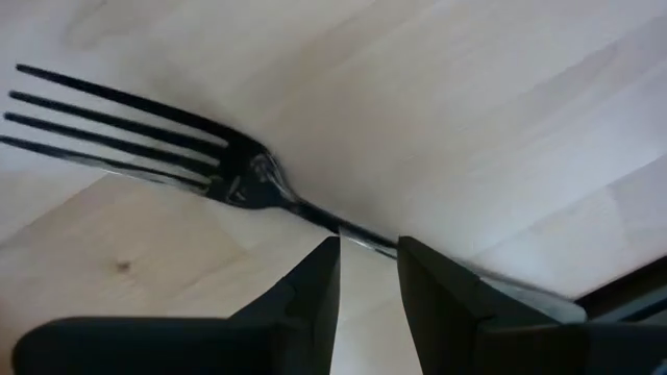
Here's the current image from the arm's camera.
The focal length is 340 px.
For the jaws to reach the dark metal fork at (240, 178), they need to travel 4.1 cm left, 2.2 cm up and 0.8 cm forward.
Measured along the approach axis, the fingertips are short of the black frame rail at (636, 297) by 1.9 cm.
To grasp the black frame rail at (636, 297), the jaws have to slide right.
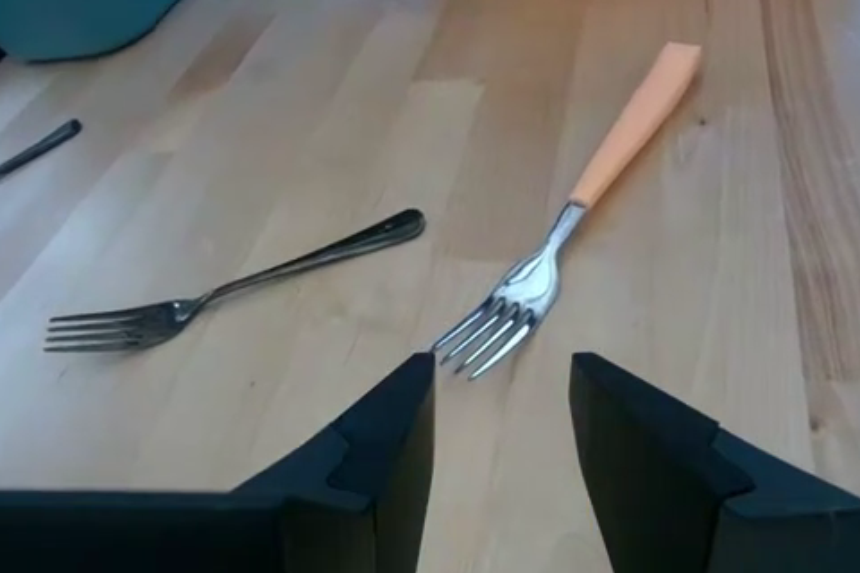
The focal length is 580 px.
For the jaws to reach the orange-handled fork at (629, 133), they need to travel 7.0 cm right, 2.7 cm up and 16.7 cm forward.
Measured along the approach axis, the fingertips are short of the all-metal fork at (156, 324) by 14.4 cm.
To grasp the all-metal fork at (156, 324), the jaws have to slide left.
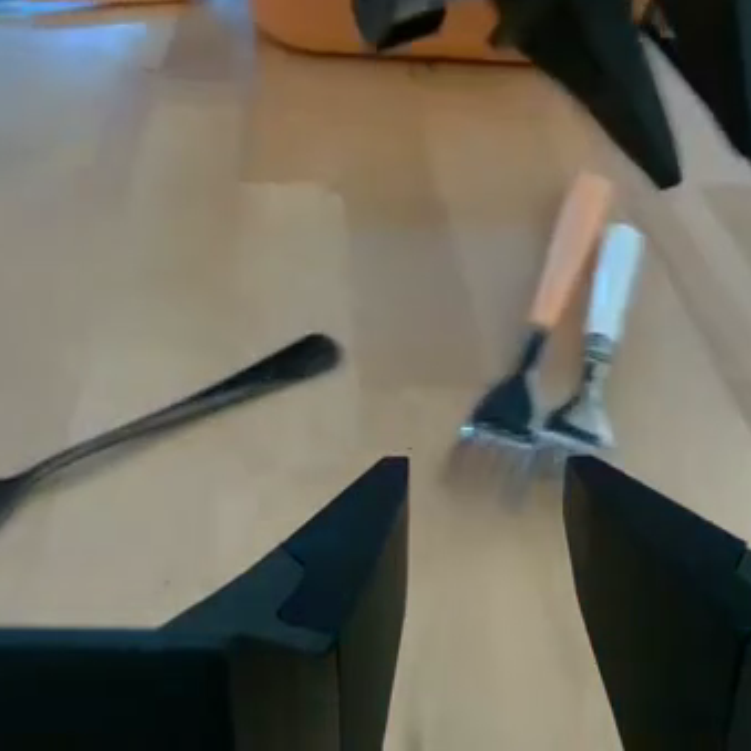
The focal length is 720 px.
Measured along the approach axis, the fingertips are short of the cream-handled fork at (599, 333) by 17.3 cm.
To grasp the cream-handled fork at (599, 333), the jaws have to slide right.
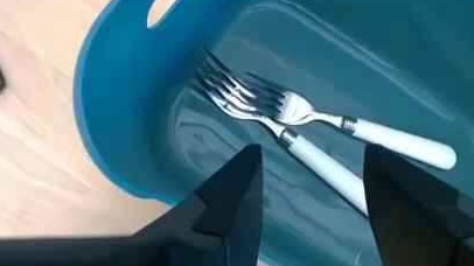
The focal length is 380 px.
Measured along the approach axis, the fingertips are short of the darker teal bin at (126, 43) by 6.2 cm.
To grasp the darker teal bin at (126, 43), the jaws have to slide left.
